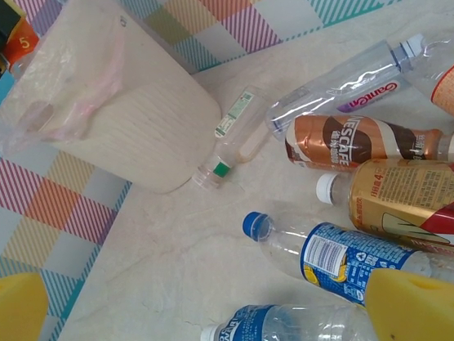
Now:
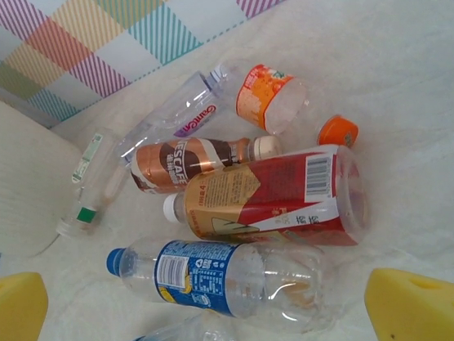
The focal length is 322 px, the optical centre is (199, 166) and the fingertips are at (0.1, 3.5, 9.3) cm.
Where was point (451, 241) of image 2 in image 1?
out of view
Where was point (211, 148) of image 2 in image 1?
[389, 133]
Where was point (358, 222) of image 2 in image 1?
out of view
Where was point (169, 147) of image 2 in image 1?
[336, 123]
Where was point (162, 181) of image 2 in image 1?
[319, 156]
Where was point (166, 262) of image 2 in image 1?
[318, 244]
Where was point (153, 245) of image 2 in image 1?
[302, 221]
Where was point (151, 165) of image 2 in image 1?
[311, 138]
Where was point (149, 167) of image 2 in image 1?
[308, 139]
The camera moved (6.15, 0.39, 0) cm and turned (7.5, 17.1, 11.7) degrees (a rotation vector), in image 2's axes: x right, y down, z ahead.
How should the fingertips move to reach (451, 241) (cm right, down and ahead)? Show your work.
Match in image 1: out of view, so can't triangulate
Depth ≈ 20.9 cm
Right of the camera ≈ 16.6 cm
Down from the camera ≈ 4.9 cm
Offset = (right, down, depth) - fingertips = (16.6, 4.9, 20.9) - (0.1, 3.5, 9.3) = (16.5, 1.4, 11.6) cm
Is that point where the fingertips would close? no
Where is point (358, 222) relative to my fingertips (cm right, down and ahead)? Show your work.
Match in image 1: out of view, so can't triangulate
Depth ≈ 21.8 cm
Right of the camera = (x - centre x) * depth / focal length = (358 - 199) * 21.8 / 322 = 10.8 cm
Down from the camera = (y - centre y) * depth / focal length = (222 - 166) * 21.8 / 322 = 3.8 cm
Offset = (right, down, depth) - fingertips = (10.8, 3.8, 21.8) - (0.1, 3.5, 9.3) = (10.7, 0.3, 12.5) cm
Is that point where the fingertips would close? no
